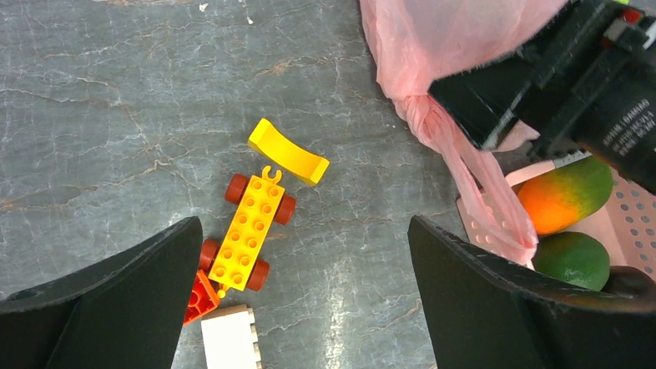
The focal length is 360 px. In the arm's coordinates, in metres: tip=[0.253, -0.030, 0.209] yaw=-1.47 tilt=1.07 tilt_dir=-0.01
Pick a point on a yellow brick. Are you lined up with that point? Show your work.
Yellow brick: at (243, 240)
Going straight down, the gripper lands at: (267, 235)
Gap right in the image ~ -0.020 m
Gap up in the image ~ -0.005 m
Image right, in the arm's axes = (cos(yaw), sin(yaw)) = (cos(-1.47), sin(-1.47)) = (0.101, -0.995)
Image up, in the arm's axes = (-sin(yaw), cos(yaw)) = (0.995, 0.101)
Move = gap right * image right + gap up * image up = -0.020 * (0.101, -0.995) + (-0.005) * (0.995, 0.101) = (-0.007, 0.019) m
Goal = tip + move = (0.253, -0.030) + (-0.007, 0.019) = (0.246, -0.011) m
Length of the move = sqrt((-0.007)**2 + 0.019**2) = 0.02025 m
Lined up (within 0.02 m)? 0.02025 >= 0.02, so no
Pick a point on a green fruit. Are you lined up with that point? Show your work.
Green fruit: at (570, 258)
Going straight down, the gripper lands at: (267, 235)
Gap right in the image ~ 0.289 m
Gap up in the image ~ -0.022 m
Image right, in the arm's axes = (cos(yaw), sin(yaw)) = (cos(-1.47), sin(-1.47)) = (0.101, -0.995)
Image up, in the arm's axes = (-sin(yaw), cos(yaw)) = (0.995, 0.101)
Move = gap right * image right + gap up * image up = 0.289 * (0.101, -0.995) + (-0.022) * (0.995, 0.101) = (0.007, -0.290) m
Goal = tip + move = (0.253, -0.030) + (0.007, -0.290) = (0.260, -0.320) m
Length of the move = sqrt(0.007**2 + (-0.290)**2) = 0.290 m
Lined up (within 0.02 m)? 0.290 >= 0.02, so no
